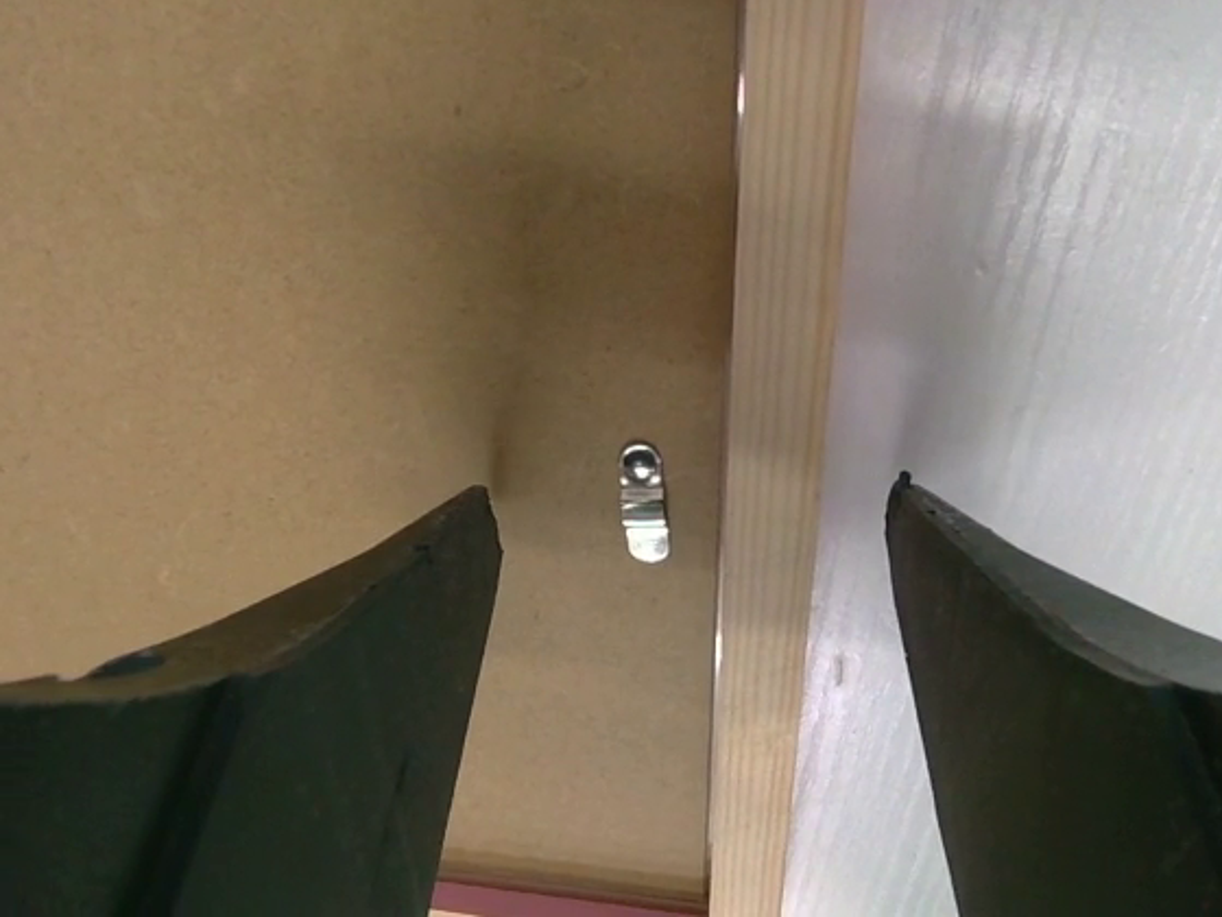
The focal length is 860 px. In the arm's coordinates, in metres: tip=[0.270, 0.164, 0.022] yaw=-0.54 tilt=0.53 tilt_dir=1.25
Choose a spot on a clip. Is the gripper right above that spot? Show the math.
Clip: at (644, 503)
Where the gripper would land: (693, 496)
Offset right in the image ≈ -0.009 m
Offset up in the image ≈ -0.002 m
Image right, in the arm's axes = (cos(yaw), sin(yaw)) = (cos(-0.54), sin(-0.54)) = (0.858, -0.514)
Image up, in the arm's axes = (-sin(yaw), cos(yaw)) = (0.514, 0.858)
Move = offset right · image right + offset up · image up = -0.009 · (0.858, -0.514) + (-0.002) · (0.514, 0.858) = (-0.009, 0.003) m
Target = tip + move = (0.270, 0.164) + (-0.009, 0.003) = (0.261, 0.167) m
Length of the move = √((-0.009)² + 0.003²) = 0.009 m
Lined up (within 0.02 m)? 0.009 < 0.02, so yes
